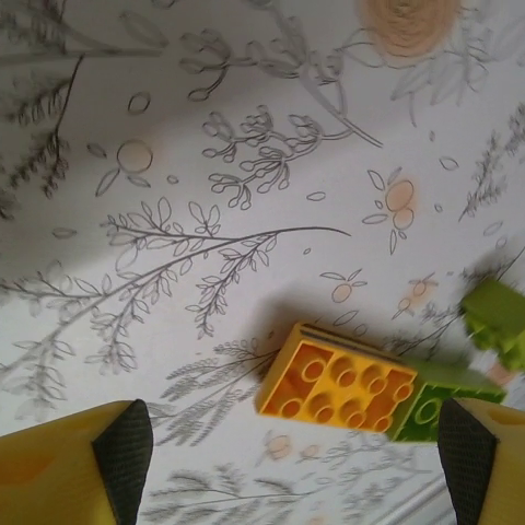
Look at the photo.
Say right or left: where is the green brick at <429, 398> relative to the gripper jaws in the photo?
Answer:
right
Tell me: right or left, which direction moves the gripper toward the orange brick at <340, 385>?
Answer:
right
